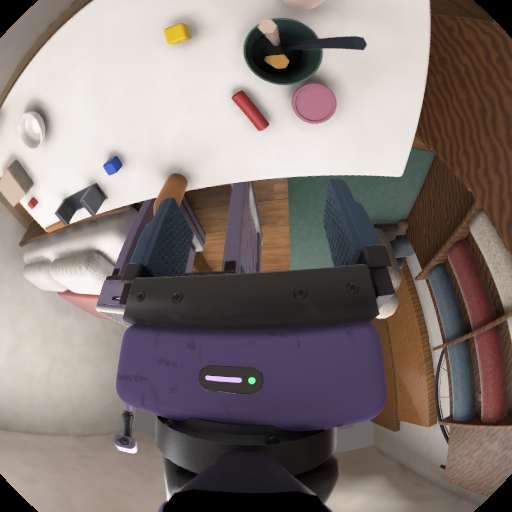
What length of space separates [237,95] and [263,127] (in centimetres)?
7.4

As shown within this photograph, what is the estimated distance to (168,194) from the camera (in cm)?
36.0

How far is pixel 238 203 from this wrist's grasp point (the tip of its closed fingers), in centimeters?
70.8

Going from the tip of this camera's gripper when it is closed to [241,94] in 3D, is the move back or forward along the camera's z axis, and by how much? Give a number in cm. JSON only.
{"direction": "forward", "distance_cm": 12.5}

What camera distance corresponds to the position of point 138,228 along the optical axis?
841 mm

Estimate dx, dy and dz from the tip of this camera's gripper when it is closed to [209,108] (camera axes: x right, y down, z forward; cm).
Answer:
(-8.0, -23.2, 16.0)

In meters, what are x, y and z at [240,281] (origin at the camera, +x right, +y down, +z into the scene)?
(-0.005, 0.009, 0.069)

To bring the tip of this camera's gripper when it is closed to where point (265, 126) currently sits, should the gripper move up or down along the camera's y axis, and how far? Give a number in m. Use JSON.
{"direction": "up", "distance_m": 0.193}

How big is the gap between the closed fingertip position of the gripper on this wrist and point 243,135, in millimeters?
288

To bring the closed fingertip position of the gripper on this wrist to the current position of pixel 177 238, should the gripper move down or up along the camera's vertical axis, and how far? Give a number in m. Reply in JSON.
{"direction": "down", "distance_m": 0.020}

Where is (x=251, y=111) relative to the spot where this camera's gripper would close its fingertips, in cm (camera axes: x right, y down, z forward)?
(-0.5, -20.9, 14.9)

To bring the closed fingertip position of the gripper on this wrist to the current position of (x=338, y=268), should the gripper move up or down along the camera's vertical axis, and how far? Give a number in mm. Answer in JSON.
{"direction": "down", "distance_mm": 35}

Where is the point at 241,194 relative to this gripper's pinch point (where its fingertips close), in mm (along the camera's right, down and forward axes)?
(-60, -233, 712)

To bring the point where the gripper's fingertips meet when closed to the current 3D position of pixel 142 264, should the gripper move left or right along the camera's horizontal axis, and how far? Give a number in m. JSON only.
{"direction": "left", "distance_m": 0.054}

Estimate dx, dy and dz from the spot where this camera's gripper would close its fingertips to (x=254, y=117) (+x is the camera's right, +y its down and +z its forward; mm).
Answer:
(0, -202, 158)

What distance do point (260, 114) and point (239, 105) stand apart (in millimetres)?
39

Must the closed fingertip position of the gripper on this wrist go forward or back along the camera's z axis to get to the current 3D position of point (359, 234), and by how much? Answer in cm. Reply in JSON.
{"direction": "back", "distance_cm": 4.8}

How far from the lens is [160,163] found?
37.8 cm

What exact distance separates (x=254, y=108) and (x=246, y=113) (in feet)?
0.05

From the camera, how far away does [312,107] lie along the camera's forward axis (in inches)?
10.10
